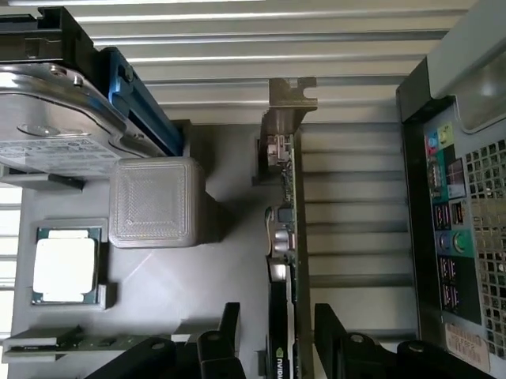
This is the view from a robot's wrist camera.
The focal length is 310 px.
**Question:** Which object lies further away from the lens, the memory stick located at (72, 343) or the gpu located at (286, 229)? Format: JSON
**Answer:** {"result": "memory stick"}

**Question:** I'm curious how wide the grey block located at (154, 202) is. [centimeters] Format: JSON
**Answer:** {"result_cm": 3.0}

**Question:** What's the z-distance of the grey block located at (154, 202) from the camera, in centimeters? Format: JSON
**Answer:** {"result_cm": 9.5}

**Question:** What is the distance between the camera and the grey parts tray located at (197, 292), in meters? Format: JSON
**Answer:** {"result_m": 0.228}

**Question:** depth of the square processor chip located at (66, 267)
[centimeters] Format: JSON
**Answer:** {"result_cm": 21.7}

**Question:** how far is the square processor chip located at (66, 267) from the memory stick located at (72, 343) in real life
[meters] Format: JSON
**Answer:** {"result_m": 0.051}

